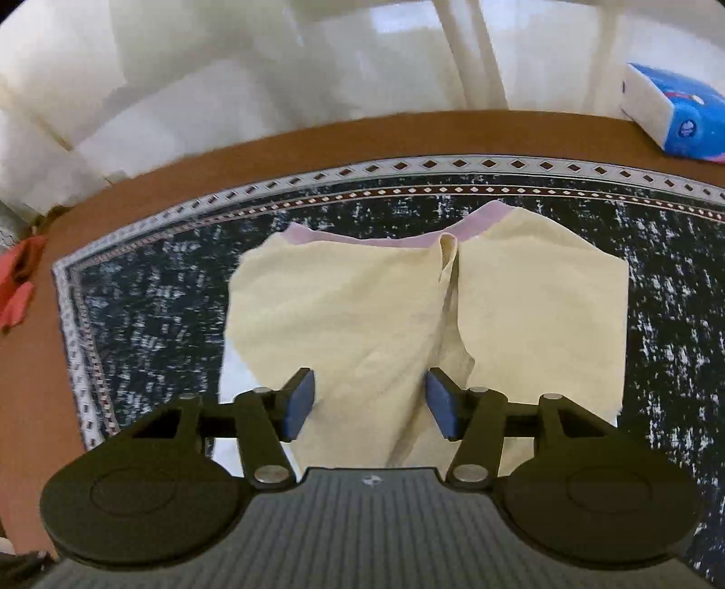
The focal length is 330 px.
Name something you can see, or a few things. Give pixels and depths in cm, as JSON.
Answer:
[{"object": "pale yellow shirt", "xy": [363, 308], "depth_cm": 17.3}, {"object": "pink collar", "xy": [412, 242], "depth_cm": 20.5}, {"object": "dark speckled cloth", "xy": [150, 290], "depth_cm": 26.8}]

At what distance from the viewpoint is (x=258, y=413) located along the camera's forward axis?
8.2cm

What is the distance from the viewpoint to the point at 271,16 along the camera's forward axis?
22.5 cm

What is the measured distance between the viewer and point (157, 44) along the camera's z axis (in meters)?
0.24

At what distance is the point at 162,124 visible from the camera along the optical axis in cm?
35.3

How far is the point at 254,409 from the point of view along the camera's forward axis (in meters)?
0.09

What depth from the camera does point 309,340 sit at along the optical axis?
0.571ft

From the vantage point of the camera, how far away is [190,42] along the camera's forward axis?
0.794 feet

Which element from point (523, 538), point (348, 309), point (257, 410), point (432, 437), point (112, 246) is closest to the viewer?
point (523, 538)

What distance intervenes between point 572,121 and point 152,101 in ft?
1.59

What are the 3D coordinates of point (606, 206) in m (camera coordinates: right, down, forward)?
(0.165, -0.065, 0.191)

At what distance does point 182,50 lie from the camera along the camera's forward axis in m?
0.25

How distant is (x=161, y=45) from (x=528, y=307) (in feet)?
1.40

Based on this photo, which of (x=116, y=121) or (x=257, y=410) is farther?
(x=116, y=121)

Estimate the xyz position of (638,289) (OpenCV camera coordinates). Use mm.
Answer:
(162, -6, 160)

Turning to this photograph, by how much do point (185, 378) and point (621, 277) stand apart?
28.8 cm

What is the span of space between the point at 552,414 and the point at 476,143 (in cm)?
24.6

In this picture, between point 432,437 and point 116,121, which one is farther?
point 116,121
